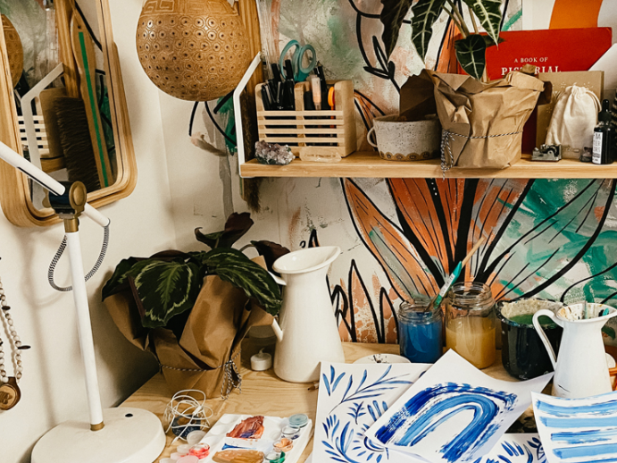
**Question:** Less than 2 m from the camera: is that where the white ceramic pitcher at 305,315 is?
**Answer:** yes

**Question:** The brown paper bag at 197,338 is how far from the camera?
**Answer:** 1.34 m

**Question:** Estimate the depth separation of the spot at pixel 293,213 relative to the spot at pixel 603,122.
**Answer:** 0.24 m

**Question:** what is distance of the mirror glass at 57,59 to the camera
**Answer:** 1.32 m

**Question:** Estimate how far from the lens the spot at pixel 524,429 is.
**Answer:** 1.32 m

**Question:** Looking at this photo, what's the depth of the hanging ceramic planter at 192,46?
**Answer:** 1.28 m

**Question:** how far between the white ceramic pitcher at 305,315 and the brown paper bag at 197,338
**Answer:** 0.18 m

